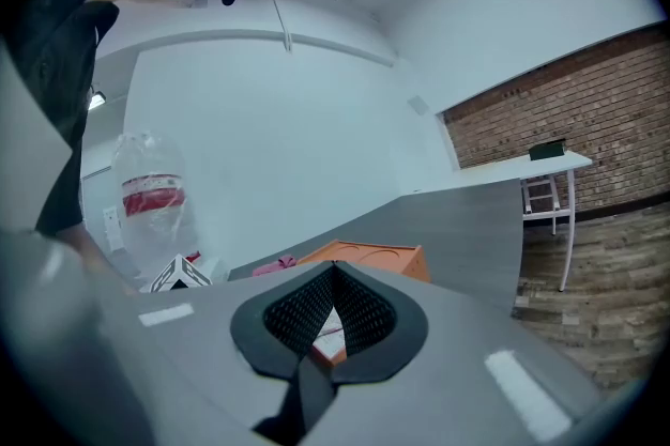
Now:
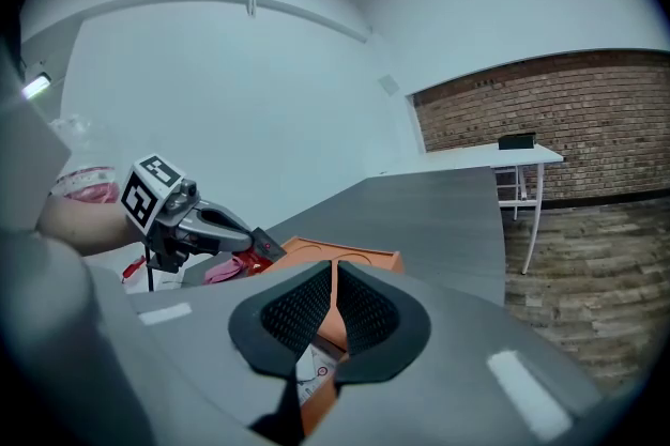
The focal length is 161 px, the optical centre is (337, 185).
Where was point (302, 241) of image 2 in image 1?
[341, 243]
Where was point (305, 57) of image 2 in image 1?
[340, 87]
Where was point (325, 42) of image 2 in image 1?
[356, 71]
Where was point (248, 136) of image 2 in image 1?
[295, 159]
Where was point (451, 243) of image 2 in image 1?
[472, 247]
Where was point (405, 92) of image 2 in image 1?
[434, 111]
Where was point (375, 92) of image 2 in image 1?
[405, 114]
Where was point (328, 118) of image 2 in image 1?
[363, 141]
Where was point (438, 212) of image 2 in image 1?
[464, 222]
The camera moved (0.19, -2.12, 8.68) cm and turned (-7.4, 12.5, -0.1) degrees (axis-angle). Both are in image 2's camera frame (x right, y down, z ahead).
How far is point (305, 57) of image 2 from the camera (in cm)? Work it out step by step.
Match in image 1: (340, 87)
Lens distortion: too large to triangulate
Estimated depth ~ 87.4 cm
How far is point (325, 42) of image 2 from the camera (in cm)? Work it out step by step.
Match in image 1: (356, 71)
Lens distortion: too large to triangulate
Estimated depth ~ 100.0 cm
